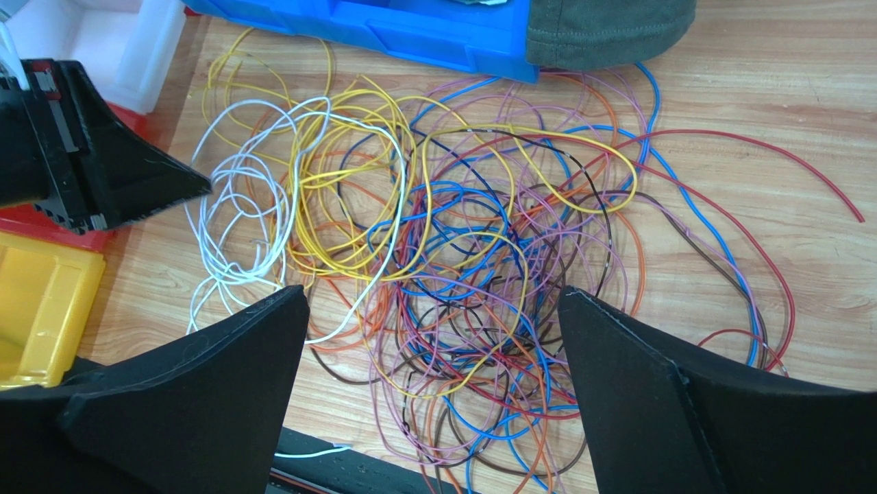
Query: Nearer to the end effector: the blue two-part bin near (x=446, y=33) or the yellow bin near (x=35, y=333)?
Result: blue two-part bin
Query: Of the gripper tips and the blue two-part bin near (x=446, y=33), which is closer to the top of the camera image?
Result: the blue two-part bin near (x=446, y=33)
